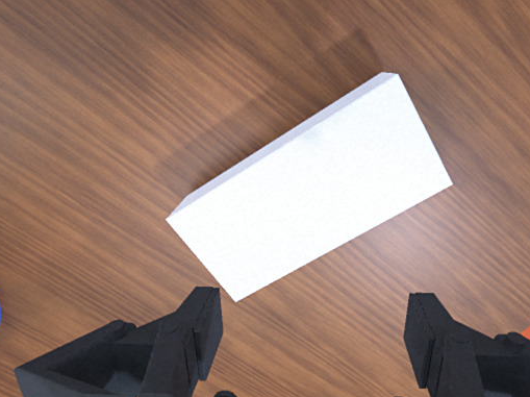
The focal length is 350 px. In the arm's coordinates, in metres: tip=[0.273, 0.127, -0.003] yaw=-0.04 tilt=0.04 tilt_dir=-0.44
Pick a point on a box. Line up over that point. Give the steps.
Box: pixel (312, 188)
Going straight down, the gripper lands at: (310, 213)
Offset right in the picture ≈ 0.001 m
Offset up in the picture ≈ 0.016 m
Picture right, in the arm's axes = (cos(yaw), sin(yaw)) = (cos(-0.04), sin(-0.04)) = (0.999, -0.040)
Picture up, in the arm's axes = (-sin(yaw), cos(yaw)) = (0.040, 0.999)
Move = offset right · picture right + offset up · picture up = 0.001 · (0.999, -0.040) + 0.016 · (0.040, 0.999) = (0.002, 0.016) m
Goal = tip + move = (0.273, 0.127) + (0.002, 0.016) = (0.275, 0.143) m
Distance to move = √(0.002² + 0.016²) = 0.016 m
Lined up before the move (within 0.02 m)? 0.016 < 0.02, so yes
